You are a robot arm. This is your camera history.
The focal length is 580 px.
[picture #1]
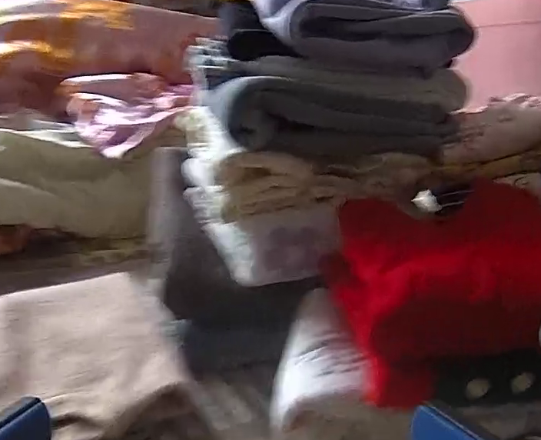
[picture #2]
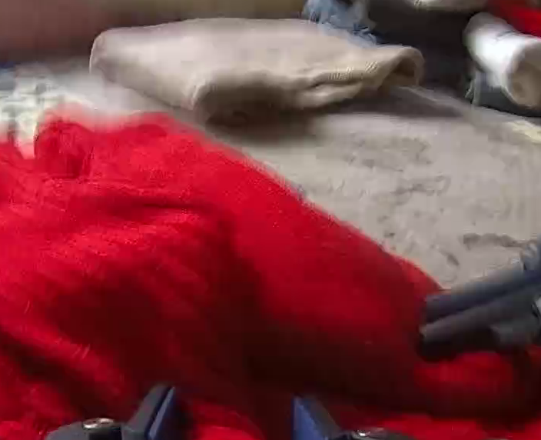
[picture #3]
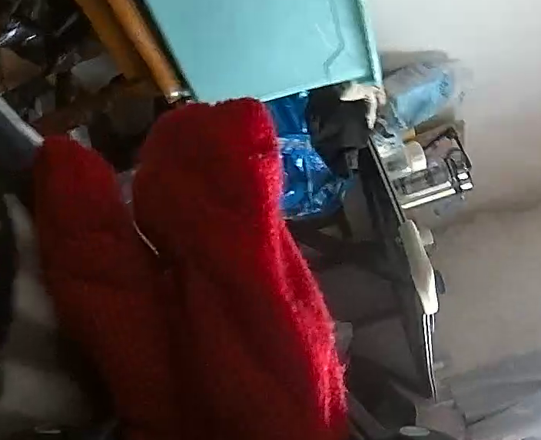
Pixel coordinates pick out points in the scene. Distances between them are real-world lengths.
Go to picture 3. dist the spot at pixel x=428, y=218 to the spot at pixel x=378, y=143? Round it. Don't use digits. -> ninety-three centimetres
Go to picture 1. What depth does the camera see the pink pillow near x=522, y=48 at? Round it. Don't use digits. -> ninety-three centimetres
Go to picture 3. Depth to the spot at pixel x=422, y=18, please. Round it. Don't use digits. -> one hundred forty-nine centimetres
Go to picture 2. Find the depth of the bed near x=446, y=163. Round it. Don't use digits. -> thirty-nine centimetres
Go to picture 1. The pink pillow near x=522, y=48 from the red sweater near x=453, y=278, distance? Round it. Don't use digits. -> seventy-five centimetres
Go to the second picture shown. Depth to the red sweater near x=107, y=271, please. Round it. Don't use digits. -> seventeen centimetres
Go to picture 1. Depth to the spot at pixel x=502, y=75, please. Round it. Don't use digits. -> ninety-seven centimetres
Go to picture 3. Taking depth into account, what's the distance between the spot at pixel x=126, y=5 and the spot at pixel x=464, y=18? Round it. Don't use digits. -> one hundred eleven centimetres
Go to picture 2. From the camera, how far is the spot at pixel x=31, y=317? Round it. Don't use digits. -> sixteen centimetres
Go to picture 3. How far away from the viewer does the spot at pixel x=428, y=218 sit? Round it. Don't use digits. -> two hundred twenty-two centimetres
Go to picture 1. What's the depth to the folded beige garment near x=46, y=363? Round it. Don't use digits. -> fifty centimetres
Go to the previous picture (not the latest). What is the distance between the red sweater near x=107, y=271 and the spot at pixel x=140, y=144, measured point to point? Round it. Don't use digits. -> fifteen centimetres
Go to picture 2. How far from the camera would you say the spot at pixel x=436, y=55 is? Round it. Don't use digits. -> sixty-two centimetres
